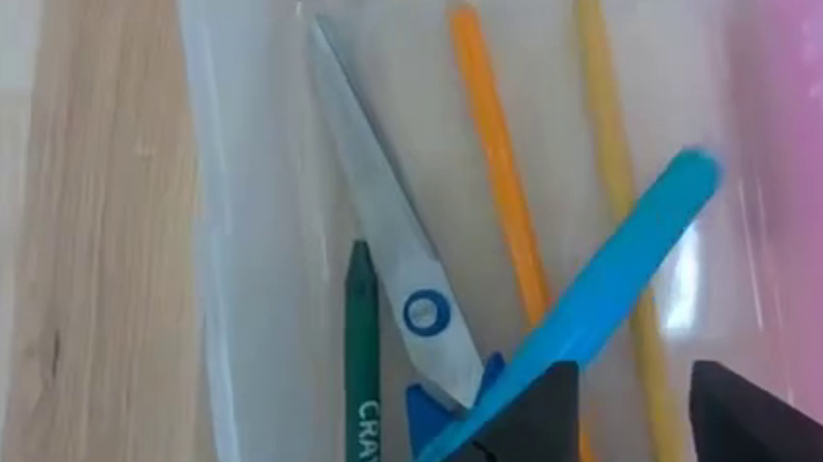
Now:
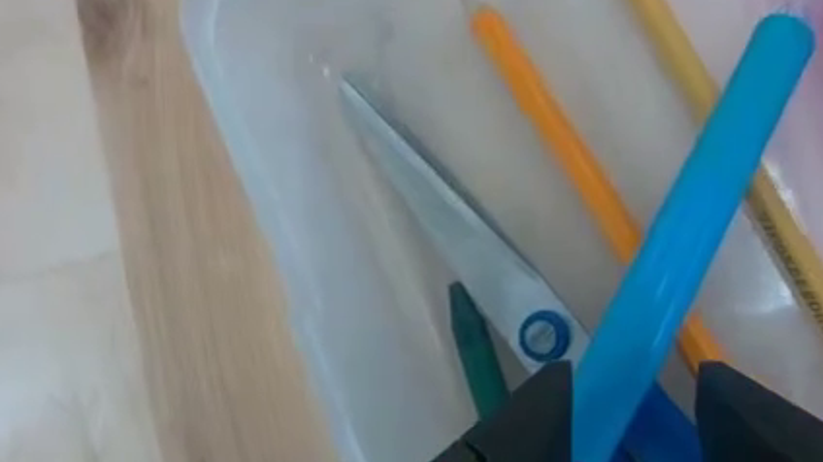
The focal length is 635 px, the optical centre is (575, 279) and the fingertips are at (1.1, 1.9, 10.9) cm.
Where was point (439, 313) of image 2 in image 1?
[337, 259]
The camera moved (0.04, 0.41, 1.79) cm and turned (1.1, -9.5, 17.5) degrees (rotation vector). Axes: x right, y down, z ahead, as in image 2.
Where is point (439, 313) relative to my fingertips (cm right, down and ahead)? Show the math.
Match in image 1: (337, 259)
Lens distortion: small
Corrected for the turn = (337, 259) rotated by (-1.1, 9.5, -17.5) degrees = (456, 325)
Disparity in x = 456 - 439 = 17 px
Pixels from centre = 456 - 575 = -119 px
Depth = (focal length · move right - pixels from centre · move ahead) / disparity = (635 · 0.04 - (-119) · 1.79) / 17 = (25.4 - (-213.01)) / 17 = 238.41 / 17 = 14.0 cm
Right of the camera = (x - centre x) · depth / focal length = (439 - 575) · 14.0 / 635 = -3.0 cm
Down from the camera = (y - centre y) · depth / focal length = (313 - 279) · 14.0 / 635 = 0.7 cm
From the fingertips = (right, down, depth) - fingertips = (-3.0, 0.7, 14.0) - (1.1, 1.9, 10.9) = (-4.1, -1.2, 3.1) cm
If I closed now, would that point be between the fingertips? no
